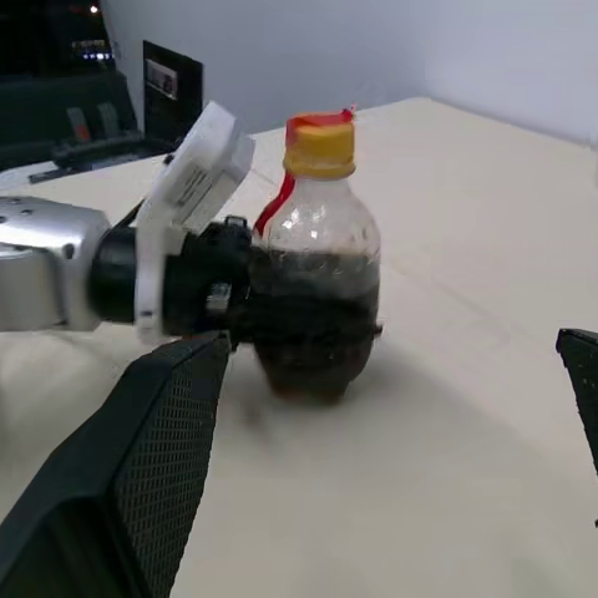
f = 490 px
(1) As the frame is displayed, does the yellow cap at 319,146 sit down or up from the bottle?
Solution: up
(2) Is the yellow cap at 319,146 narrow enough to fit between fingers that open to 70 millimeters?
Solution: yep
